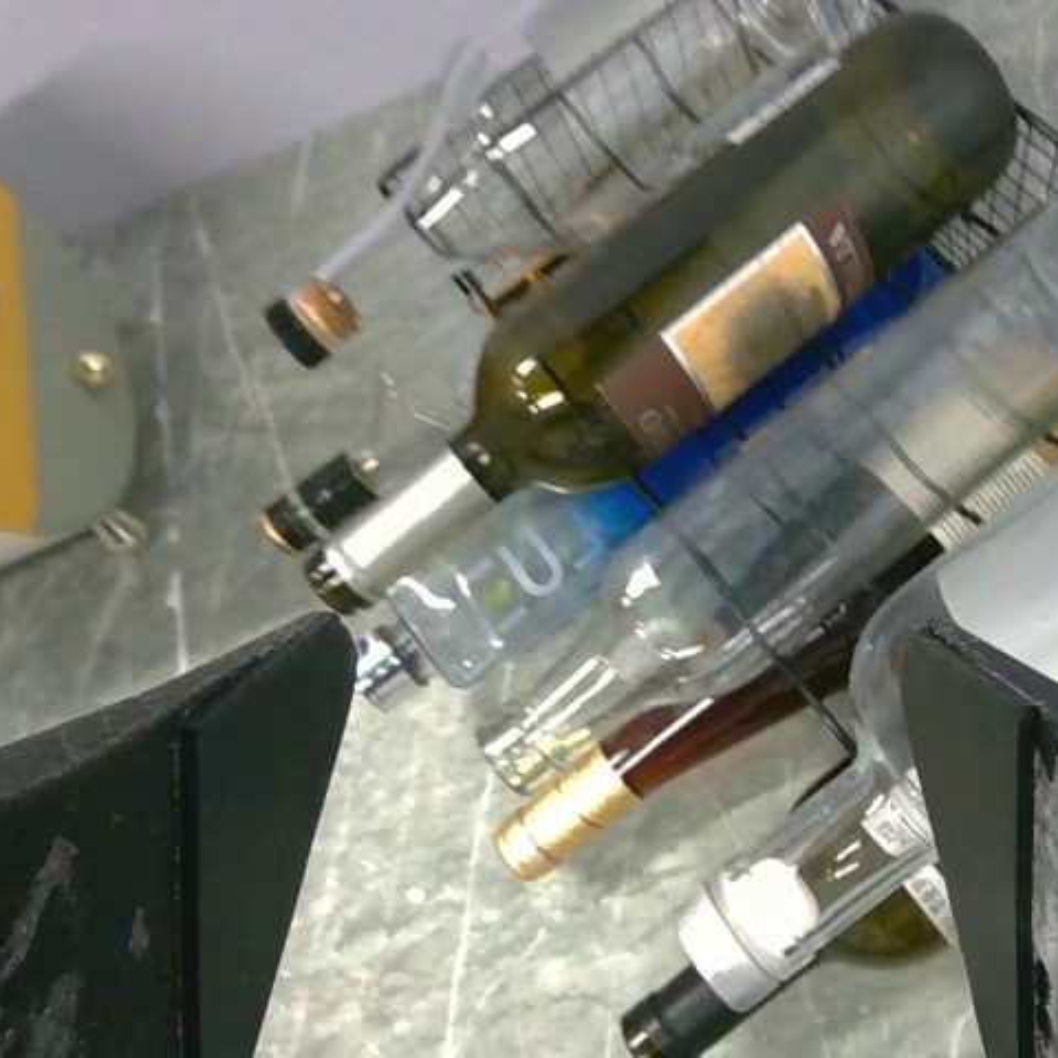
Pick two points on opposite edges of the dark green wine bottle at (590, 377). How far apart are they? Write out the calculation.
Real size ≈ 29.0 cm
Edge pixels: (320, 592), (990, 61)
Apparent size = √((990 - 320)² + (592 - 61)²) = 855 px
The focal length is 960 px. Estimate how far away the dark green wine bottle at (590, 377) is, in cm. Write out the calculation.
Depth = focal length × real size / apparent size = 960 × 29.0 / 855 = 32.6 cm
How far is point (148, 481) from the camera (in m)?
0.572
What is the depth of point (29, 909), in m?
0.075
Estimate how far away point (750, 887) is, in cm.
25.7
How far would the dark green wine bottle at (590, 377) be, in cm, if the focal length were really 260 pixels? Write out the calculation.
Depth = focal length × real size / apparent size = 260 × 29.0 / 855 = 8.8 cm
